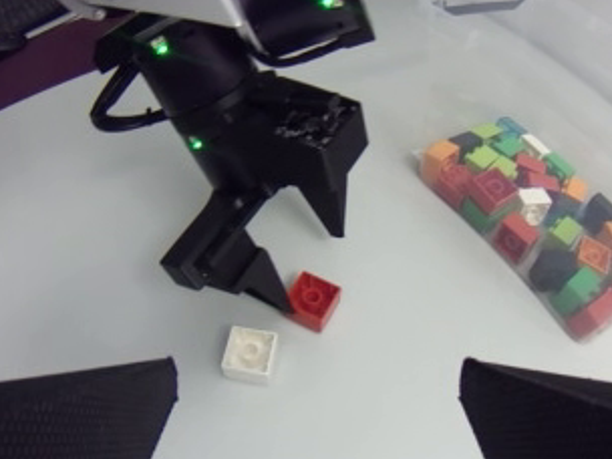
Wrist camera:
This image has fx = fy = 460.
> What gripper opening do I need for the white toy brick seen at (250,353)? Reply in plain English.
That'd be about 3.4 cm.
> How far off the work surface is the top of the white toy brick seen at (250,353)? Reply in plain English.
It reaches 2.3 cm.
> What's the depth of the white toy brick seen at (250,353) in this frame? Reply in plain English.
Roughly 30.3 cm from the viewpoint.
